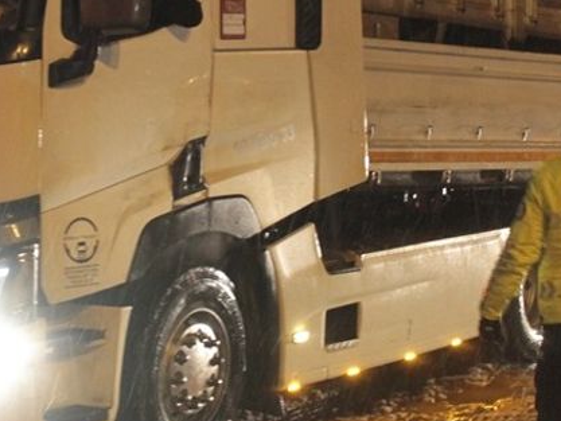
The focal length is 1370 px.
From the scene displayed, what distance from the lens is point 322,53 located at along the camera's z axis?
6897 mm

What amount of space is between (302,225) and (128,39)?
5.19 feet

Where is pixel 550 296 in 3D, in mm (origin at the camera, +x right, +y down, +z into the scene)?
(1017, 323, 5260)

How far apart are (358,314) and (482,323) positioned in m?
2.23

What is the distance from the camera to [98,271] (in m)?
5.83

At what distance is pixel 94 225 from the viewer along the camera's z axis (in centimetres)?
581

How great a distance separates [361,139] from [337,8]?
0.68m

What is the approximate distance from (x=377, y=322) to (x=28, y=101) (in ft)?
9.09

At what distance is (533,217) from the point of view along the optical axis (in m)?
5.20

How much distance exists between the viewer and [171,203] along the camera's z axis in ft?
20.2

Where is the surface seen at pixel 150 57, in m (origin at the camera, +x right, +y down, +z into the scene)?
(-0.57, -0.68, 5.99)

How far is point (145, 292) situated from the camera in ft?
20.4

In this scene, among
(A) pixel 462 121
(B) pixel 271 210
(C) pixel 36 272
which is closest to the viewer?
(C) pixel 36 272

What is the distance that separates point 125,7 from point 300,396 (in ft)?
11.3

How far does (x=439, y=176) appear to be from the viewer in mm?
7936

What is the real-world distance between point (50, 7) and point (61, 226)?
2.98 feet

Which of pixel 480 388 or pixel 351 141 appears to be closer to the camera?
pixel 351 141

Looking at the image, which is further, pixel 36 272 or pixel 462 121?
pixel 462 121

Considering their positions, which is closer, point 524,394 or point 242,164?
point 242,164

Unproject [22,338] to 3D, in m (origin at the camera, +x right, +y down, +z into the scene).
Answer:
(-1.06, 0.52, 5.57)

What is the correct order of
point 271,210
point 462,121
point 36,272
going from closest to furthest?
point 36,272 → point 271,210 → point 462,121

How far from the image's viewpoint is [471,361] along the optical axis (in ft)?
31.5

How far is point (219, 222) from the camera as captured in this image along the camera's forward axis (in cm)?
642
